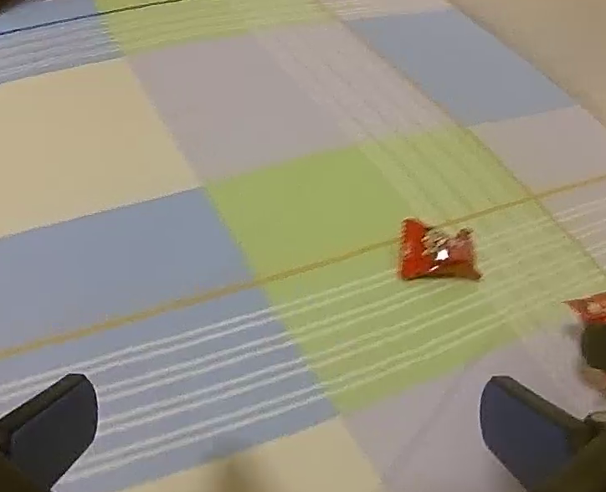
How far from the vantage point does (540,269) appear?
0.317 metres

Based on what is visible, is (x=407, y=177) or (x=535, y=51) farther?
(x=535, y=51)

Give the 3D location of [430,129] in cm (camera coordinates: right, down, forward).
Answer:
(8.1, -7.4, 38.9)

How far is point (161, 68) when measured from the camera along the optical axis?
15.96 inches

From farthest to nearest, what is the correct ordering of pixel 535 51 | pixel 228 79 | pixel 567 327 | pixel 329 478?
pixel 535 51 > pixel 228 79 > pixel 567 327 > pixel 329 478

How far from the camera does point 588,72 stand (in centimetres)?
42.6

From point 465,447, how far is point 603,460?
173mm

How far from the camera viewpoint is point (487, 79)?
0.441 meters

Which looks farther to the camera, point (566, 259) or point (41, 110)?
point (41, 110)

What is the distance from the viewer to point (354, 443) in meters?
0.241

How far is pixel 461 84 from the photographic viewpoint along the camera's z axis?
433 mm

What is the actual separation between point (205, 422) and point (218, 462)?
0.059 feet

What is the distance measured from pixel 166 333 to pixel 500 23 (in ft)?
1.276

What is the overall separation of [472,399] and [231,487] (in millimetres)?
110

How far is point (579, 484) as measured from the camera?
0.075 m

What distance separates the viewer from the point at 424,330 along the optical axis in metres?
0.283

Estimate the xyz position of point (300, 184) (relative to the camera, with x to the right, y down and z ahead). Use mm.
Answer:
(-2, -34, 340)

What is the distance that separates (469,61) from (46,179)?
1.045 feet

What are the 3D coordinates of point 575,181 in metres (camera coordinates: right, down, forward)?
(0.174, -0.040, 0.371)

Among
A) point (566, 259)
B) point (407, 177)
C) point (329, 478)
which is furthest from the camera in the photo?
point (407, 177)

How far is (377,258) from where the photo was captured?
31.1 cm

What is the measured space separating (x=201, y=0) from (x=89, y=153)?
0.669 ft

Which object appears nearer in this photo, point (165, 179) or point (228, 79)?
point (165, 179)
